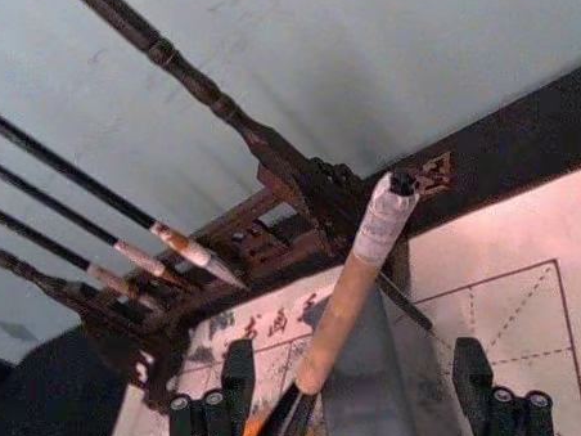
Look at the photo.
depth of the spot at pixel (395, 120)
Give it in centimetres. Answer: Around 39.5 centimeters
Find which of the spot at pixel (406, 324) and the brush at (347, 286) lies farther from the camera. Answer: The spot at pixel (406, 324)
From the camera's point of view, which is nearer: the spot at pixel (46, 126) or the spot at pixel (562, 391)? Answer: The spot at pixel (562, 391)
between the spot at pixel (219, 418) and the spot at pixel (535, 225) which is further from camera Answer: The spot at pixel (535, 225)
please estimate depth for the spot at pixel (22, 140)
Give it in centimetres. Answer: Around 28.9 centimeters
